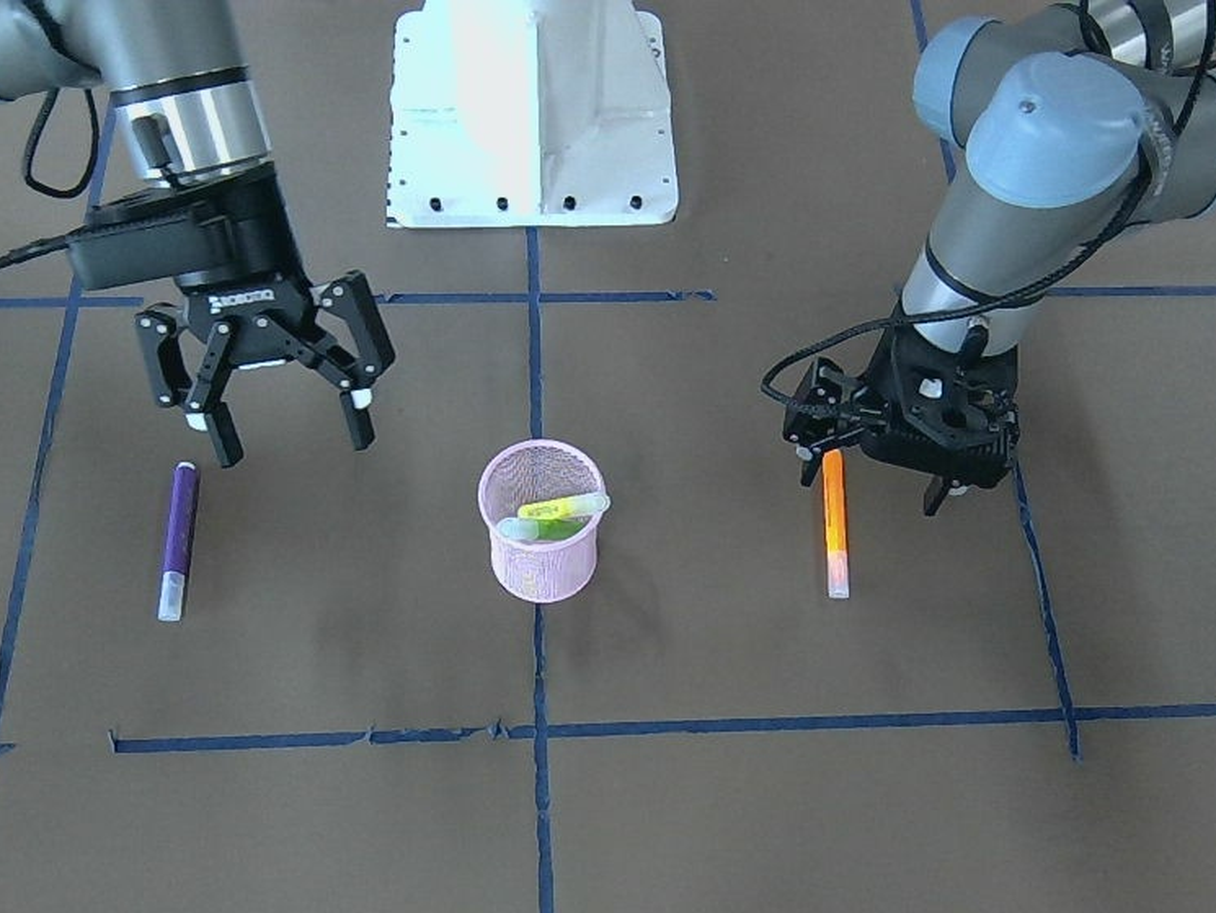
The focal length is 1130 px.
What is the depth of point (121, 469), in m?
0.912
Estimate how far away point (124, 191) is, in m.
1.020
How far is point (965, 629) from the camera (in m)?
0.884
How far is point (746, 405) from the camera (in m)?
0.957
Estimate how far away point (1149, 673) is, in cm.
87.8
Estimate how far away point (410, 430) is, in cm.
93.2
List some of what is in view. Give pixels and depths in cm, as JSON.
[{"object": "yellow highlighter pen", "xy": [559, 508], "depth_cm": 83.4}, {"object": "orange highlighter pen", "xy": [833, 461], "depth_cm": 93.0}, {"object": "purple highlighter pen", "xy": [181, 520], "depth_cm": 88.2}, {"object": "pink mesh pen holder", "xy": [521, 474], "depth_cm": 85.9}]
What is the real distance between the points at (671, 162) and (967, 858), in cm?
67.3
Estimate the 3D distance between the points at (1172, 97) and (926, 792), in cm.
47.5
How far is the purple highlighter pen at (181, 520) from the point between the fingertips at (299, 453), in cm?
21.7
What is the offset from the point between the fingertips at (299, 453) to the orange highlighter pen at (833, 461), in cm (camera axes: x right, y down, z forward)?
38.0, -2.0, 21.2
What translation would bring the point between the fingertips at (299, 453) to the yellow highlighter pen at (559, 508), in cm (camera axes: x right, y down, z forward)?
15.9, 2.6, 11.6
